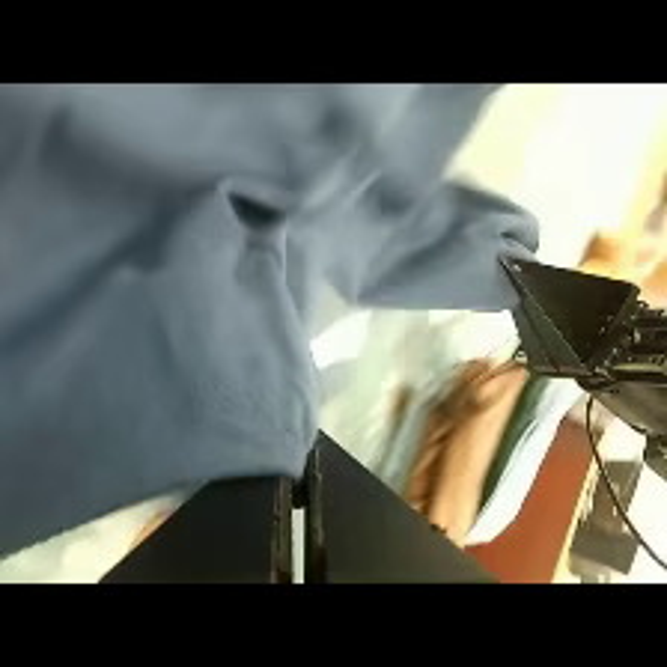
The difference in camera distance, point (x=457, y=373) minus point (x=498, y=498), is -37 centimetres.
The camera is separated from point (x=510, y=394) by 66 centimetres.
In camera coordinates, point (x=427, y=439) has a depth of 58 centimetres.
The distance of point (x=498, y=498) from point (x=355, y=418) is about 60 centimetres.
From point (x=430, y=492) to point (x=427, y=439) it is 4 centimetres.
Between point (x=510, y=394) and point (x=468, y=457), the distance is 11 centimetres.
